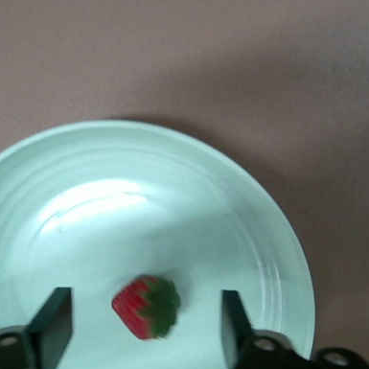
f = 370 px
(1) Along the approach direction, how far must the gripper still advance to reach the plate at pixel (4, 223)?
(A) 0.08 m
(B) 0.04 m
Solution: (B) 0.04 m
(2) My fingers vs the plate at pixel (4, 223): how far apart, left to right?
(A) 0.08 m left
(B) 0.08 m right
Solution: (A) 0.08 m left
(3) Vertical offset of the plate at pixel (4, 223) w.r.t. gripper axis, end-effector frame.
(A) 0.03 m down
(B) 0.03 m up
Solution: (B) 0.03 m up
